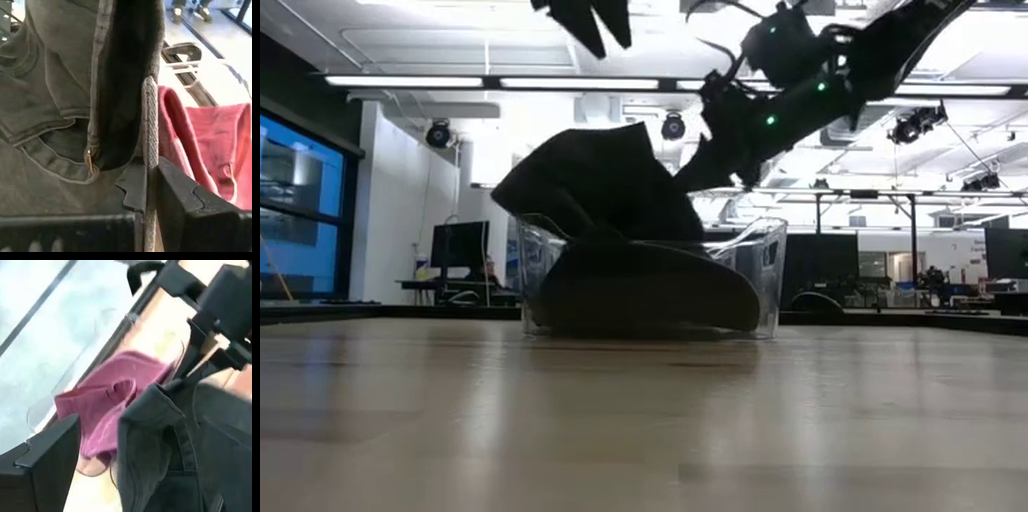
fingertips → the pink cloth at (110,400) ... 30.1 centimeters.
